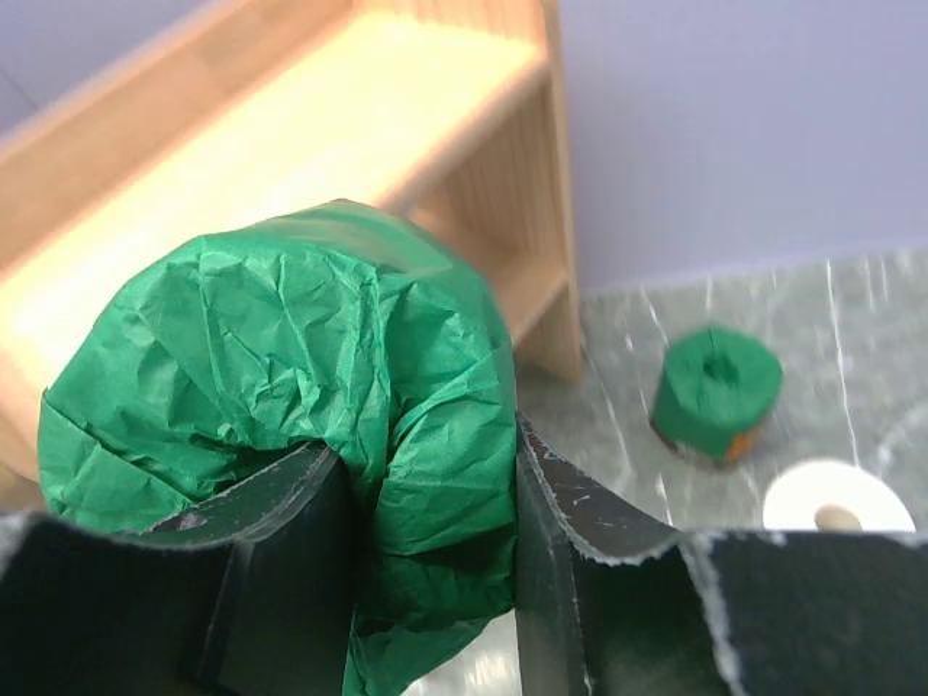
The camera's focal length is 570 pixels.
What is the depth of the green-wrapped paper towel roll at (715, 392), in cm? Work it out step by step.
True span ~ 12.9 cm
Edges: (696, 451), (736, 333)
Apparent span = sqrt((736 - 696)**2 + (451 - 333)**2) = 125 px
Distance from the camera = focal length * true span / apparent span = 570 * 12.9 / 125 = 58.8 cm
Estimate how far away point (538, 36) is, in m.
0.370
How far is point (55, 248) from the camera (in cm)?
34.8
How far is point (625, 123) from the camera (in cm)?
58.9
